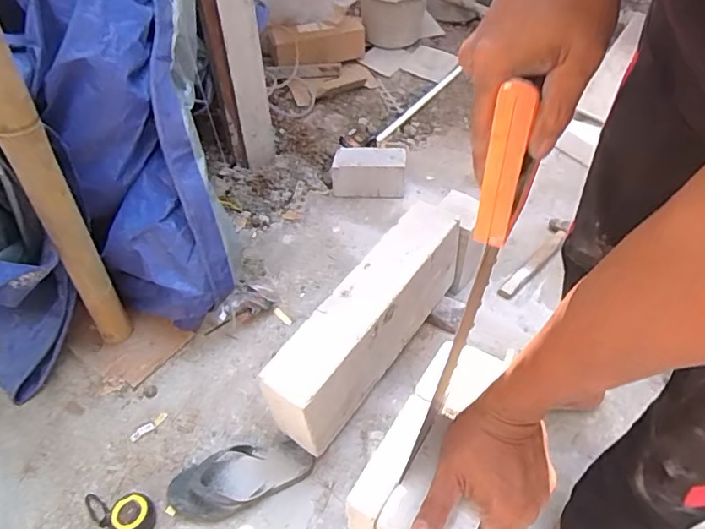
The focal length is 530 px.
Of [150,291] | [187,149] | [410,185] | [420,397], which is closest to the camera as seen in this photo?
[420,397]

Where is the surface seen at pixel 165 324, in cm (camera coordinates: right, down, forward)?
(-40.7, 13.2, 115.3)

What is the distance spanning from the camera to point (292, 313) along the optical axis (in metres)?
1.180

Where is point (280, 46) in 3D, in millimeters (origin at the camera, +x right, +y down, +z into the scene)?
(-234, -706, 1736)

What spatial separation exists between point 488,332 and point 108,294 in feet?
2.591

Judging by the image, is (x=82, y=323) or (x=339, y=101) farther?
(x=339, y=101)

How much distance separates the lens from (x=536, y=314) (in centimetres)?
116.3

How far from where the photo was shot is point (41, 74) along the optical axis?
0.906 metres

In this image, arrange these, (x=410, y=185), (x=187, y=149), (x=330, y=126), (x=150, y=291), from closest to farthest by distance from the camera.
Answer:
1. (x=187, y=149)
2. (x=150, y=291)
3. (x=410, y=185)
4. (x=330, y=126)

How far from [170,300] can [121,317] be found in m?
0.132

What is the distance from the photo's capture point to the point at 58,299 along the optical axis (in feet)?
3.610

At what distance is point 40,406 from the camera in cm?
103.6

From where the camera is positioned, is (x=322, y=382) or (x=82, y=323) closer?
(x=322, y=382)

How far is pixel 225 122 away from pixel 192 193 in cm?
51.0

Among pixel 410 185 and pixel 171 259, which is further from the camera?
pixel 410 185

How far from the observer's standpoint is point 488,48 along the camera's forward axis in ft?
1.027

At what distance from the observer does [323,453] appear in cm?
95.2

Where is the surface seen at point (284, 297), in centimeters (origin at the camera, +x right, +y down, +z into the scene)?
(-15.6, 7.7, 120.6)

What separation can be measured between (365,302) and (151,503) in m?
0.504

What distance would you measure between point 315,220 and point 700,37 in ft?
3.759

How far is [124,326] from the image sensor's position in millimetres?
1119

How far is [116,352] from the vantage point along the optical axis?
1.115m

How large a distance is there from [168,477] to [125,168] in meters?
0.572
